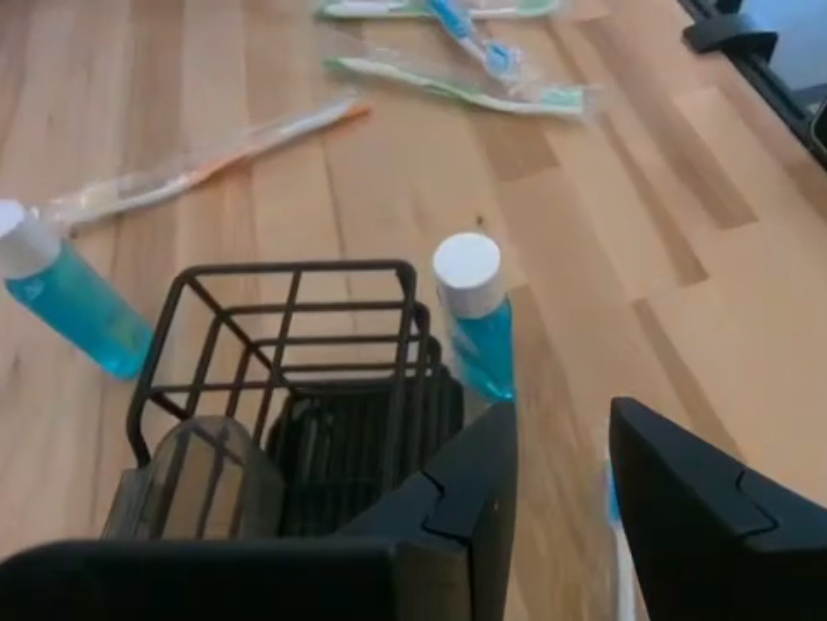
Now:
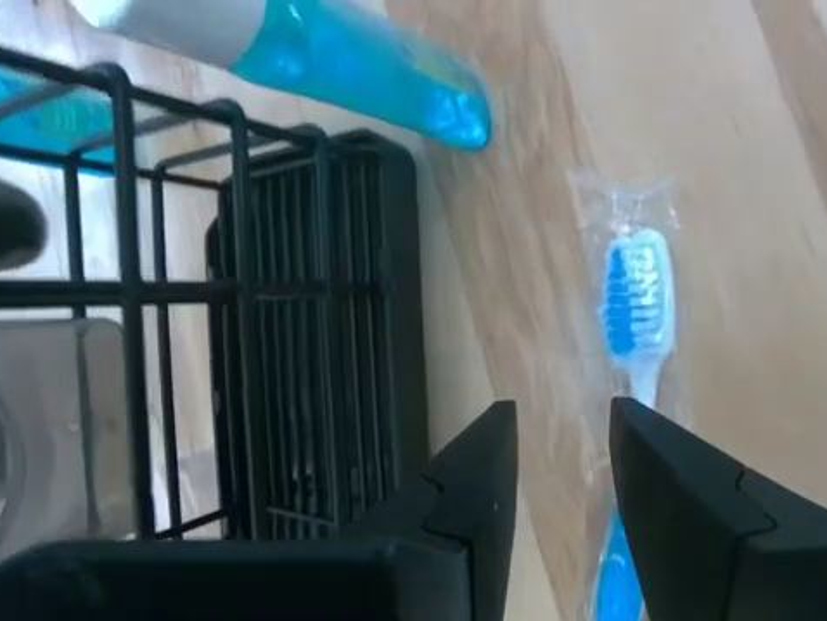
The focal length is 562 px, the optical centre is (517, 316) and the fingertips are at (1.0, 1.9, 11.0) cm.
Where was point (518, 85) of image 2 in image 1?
[534, 375]
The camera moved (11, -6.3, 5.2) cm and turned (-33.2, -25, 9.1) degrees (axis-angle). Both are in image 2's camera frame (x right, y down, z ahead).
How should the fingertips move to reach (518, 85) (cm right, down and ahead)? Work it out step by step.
Same point in image 1: (534, 375)
Lens distortion: small
With the camera's turn undone = (534, 375) rotated by (33.2, 25, -9.1) degrees = (808, -23)
Shift in x = 808 - 518 = 290 px
Pixels from centre = 808 - 517 = 291 px
Depth = (focal length × move right - pixels from centre × move ahead) / shift = (562 × 11 - 291 × 5.2) / 290 = (6182 - 1513.2) / 290 = 4668.8 / 290 = 16.1 cm
Right of the camera = (x - centre x) × depth / focal length = (518 - 517) × 16.1 / 562 = 0.0 cm
Down from the camera = (y - centre y) × depth / focal length = (85 - 316) × 16.1 / 562 = -6.6 cm
Offset = (right, down, depth) - fingertips = (0.0, -6.6, 16.1) - (1.0, 1.9, 11.0) = (-1.0, -8.5, 5.1) cm
Is that point where the fingertips would close? no
